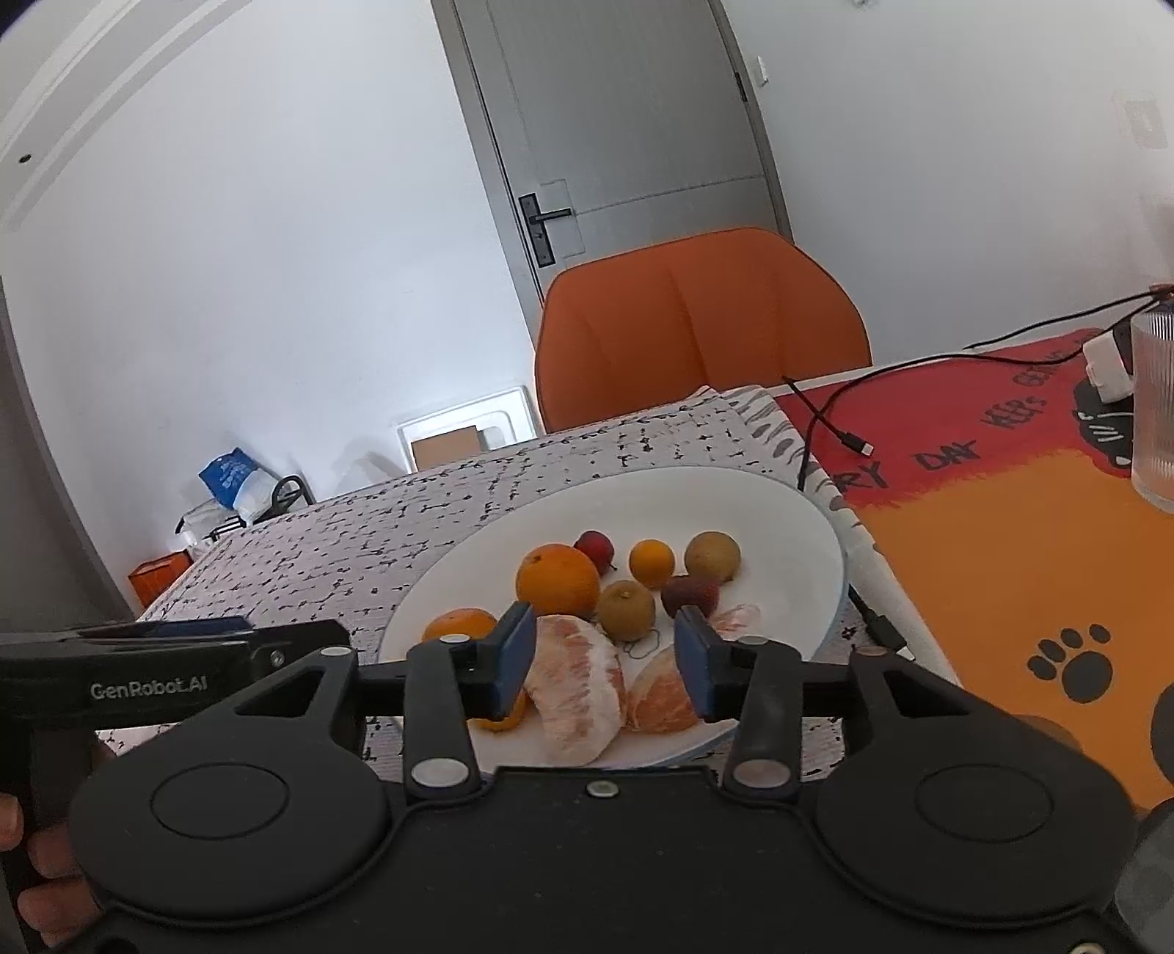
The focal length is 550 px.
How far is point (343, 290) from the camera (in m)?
1.604
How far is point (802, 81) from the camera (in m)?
1.026
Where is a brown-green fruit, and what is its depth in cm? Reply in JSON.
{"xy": [625, 610], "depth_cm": 23.0}
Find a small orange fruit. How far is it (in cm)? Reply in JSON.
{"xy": [556, 577], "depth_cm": 24.7}
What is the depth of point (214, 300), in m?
1.581
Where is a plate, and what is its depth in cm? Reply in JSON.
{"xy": [792, 558], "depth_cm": 22.7}
